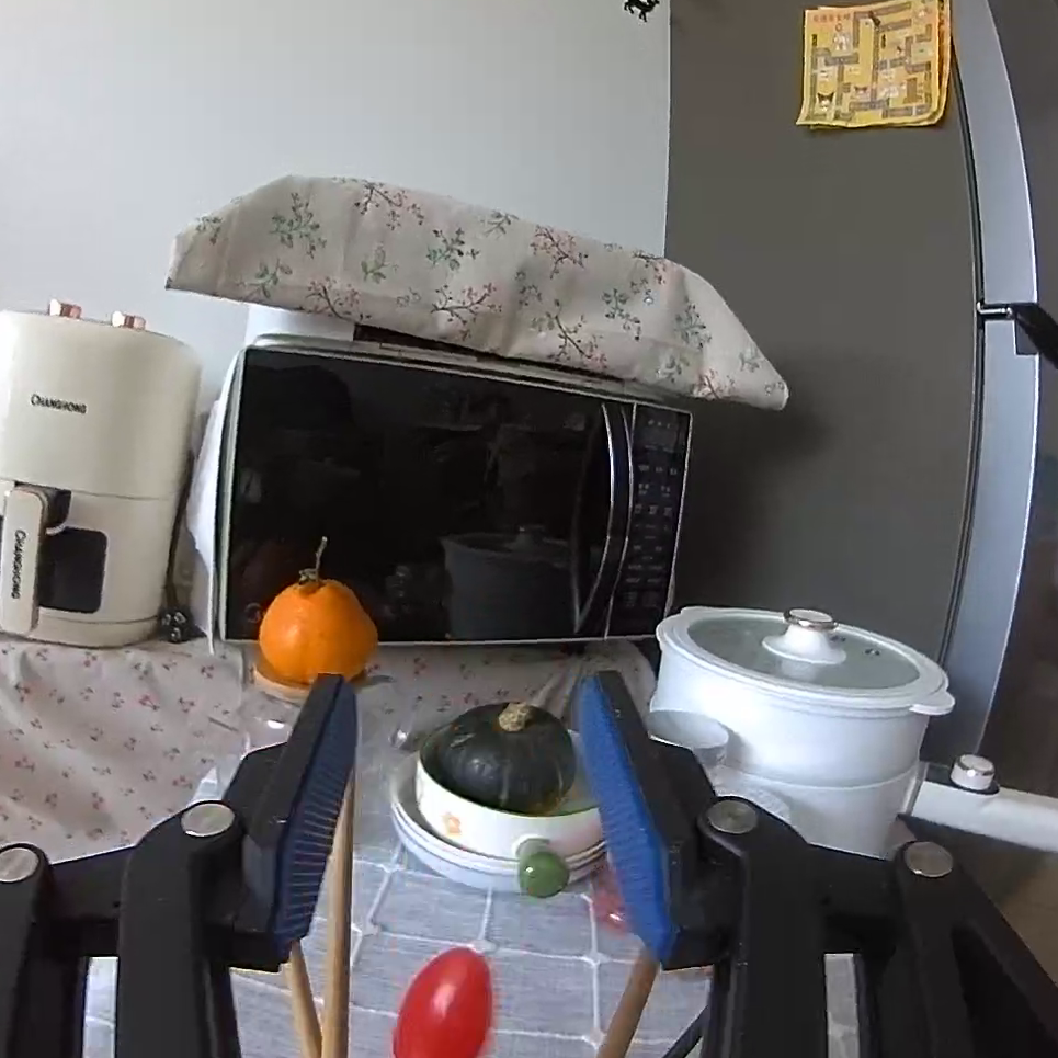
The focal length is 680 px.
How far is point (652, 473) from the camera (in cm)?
65.8
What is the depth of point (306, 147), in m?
0.789
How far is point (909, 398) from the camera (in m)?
0.598
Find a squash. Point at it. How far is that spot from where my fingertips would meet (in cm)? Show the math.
Where the fingertips would meet: at (478, 705), depth ≈ 12.9 cm
Squash: at (317, 629), depth ≈ 42.7 cm
Ahead = object depth - fingertip depth = 42.7 - 12.9 = 29.8 cm
Right of the fingertips ≈ -10.2 cm
Down from the fingertips ≈ 3.5 cm
Distance = √(ahead² + right² + down²) = √(29.8² + (-10.2)² + 3.5²) = 31.7 cm
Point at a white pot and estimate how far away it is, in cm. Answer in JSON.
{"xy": [817, 698], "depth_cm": 36.5}
